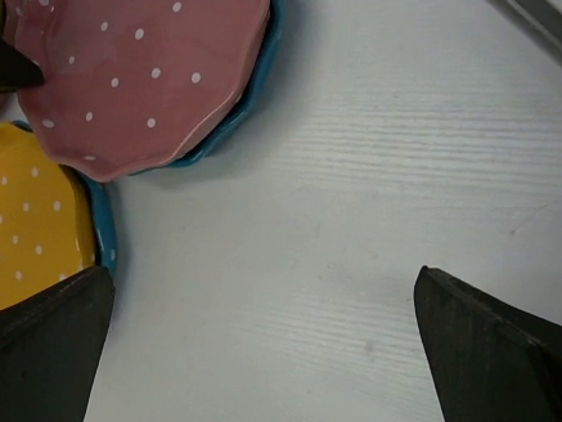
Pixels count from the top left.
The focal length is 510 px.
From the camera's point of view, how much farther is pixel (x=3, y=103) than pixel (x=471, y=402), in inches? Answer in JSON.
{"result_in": 12.2}
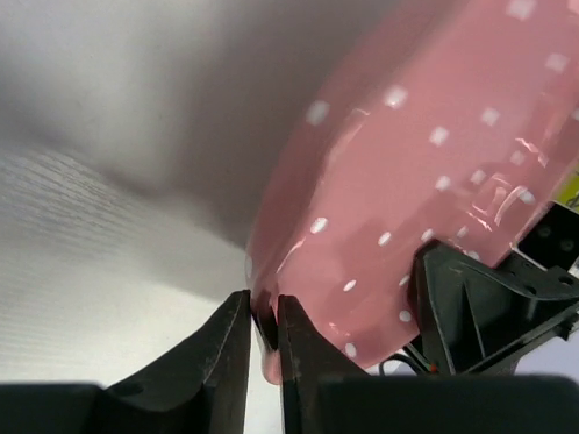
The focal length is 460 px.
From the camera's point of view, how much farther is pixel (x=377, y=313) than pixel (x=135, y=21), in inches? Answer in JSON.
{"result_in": 4.6}
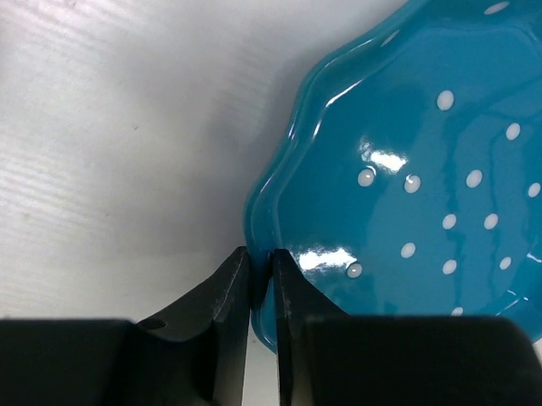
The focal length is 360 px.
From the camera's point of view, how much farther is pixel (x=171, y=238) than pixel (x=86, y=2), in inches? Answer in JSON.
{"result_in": 1.3}
